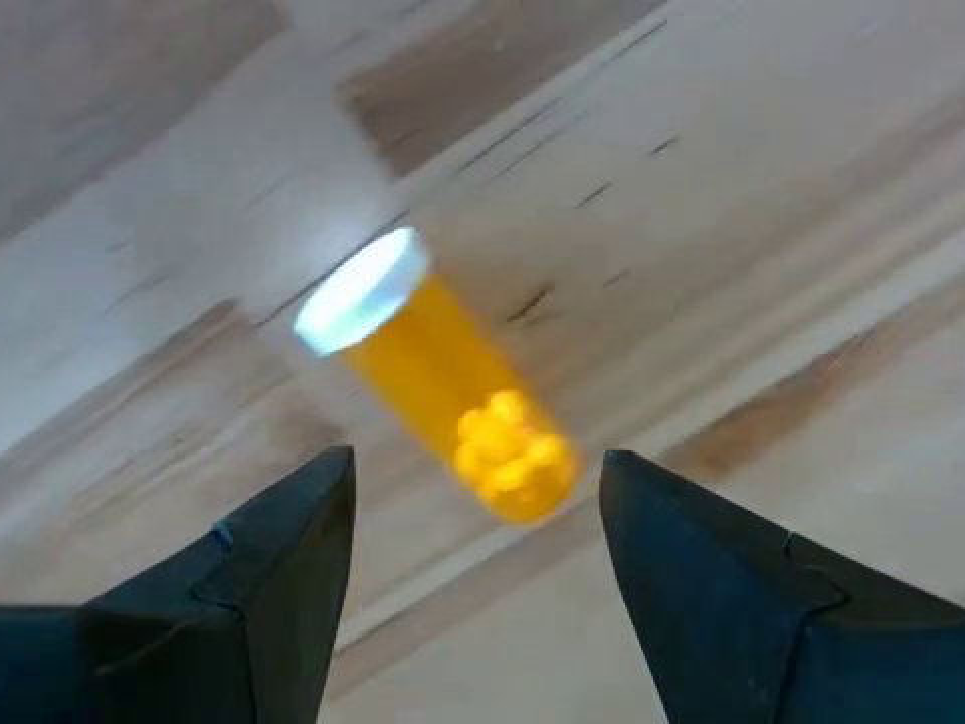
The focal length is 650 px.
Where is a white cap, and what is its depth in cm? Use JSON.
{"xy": [362, 292], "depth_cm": 12.6}
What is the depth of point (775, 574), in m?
0.065
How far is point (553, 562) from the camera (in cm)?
16.7
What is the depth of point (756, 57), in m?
0.129
